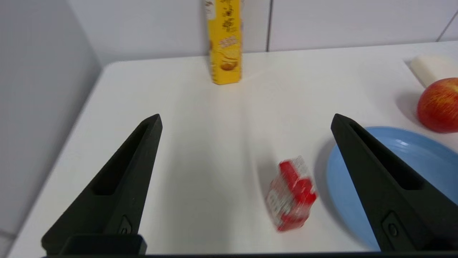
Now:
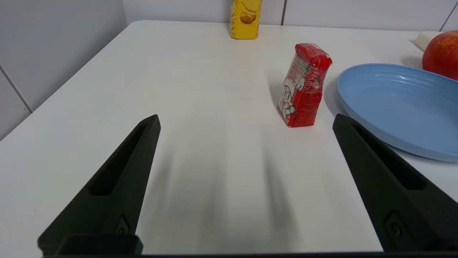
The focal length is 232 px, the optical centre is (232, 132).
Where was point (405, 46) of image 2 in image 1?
[401, 72]
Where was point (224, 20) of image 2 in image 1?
[203, 53]
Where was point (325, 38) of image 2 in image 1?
[315, 69]
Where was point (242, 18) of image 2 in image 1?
[222, 66]
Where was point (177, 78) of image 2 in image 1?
[160, 163]
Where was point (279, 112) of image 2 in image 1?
[268, 208]
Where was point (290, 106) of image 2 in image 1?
[278, 220]
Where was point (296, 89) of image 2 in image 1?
[282, 210]
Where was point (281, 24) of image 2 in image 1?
[266, 51]
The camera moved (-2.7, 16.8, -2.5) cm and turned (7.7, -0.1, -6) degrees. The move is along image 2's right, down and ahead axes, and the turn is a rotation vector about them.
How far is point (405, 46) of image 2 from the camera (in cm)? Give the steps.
Same point in image 1: (401, 72)
Lens distortion: small
Without the rotation = (401, 72) rotated by (-7.7, 0.1, 6) degrees = (402, 122)
Disparity in y = 122 - 46 = 76 px
Pixels from centre = 122 - 132 = -10 px
Depth = (focal length · move down - pixels from centre · move ahead) / disparity = (232 · 16.8 - (-10) · (-2.5)) / 76 = (3897.6 - 25) / 76 = 3872.6 / 76 = 51.0 cm
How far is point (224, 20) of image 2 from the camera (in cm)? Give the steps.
Same point in image 1: (203, 53)
Lens distortion: small
Without the rotation = (203, 53) rotated by (-7.7, 0.1, 6) degrees = (211, 84)
Disparity in y = 84 - 20 = 64 px
Pixels from centre = 84 - 132 = -48 px
Depth = (focal length · move down - pixels from centre · move ahead) / disparity = (232 · 16.8 - (-48) · (-2.5)) / 64 = (3897.6 - 120) / 64 = 3777.6 / 64 = 59.0 cm
